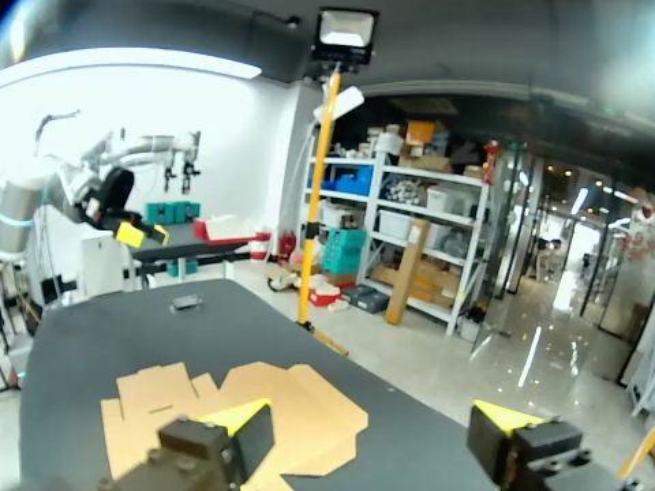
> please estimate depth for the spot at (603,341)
Maybe 2.36 m.
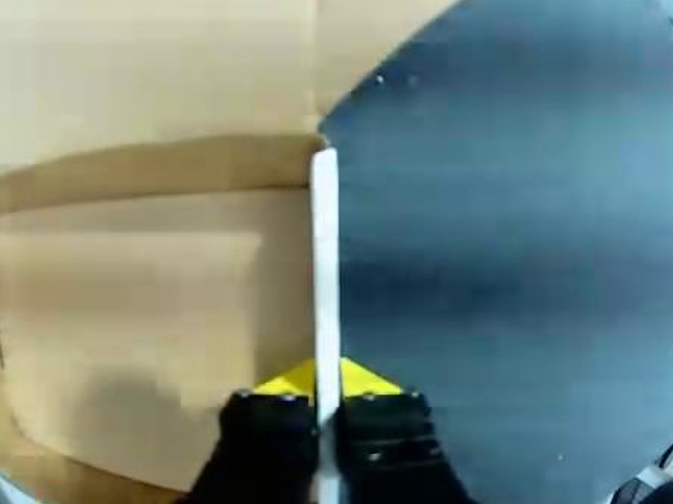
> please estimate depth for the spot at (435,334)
Maybe 0.12 m.
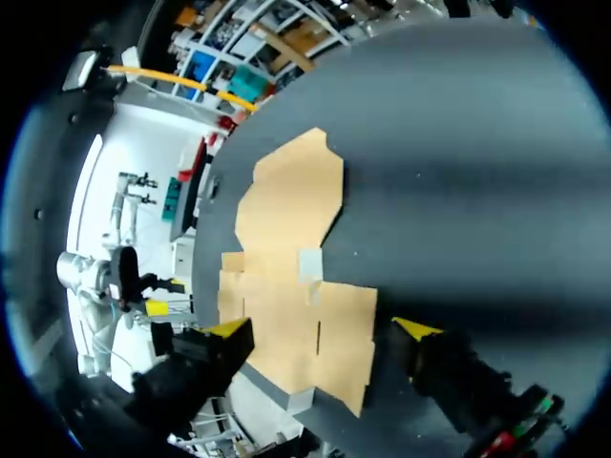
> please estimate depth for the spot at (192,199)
Maybe 1.16 m.
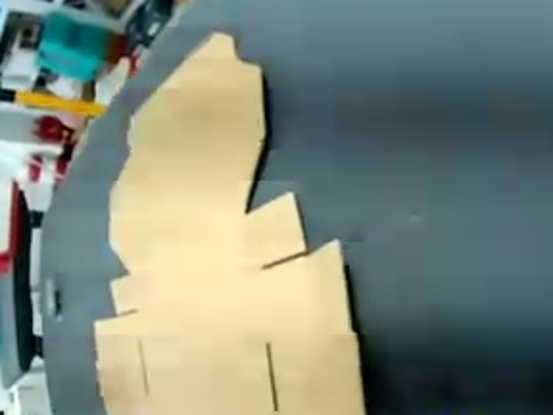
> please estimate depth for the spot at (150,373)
Maybe 0.36 m.
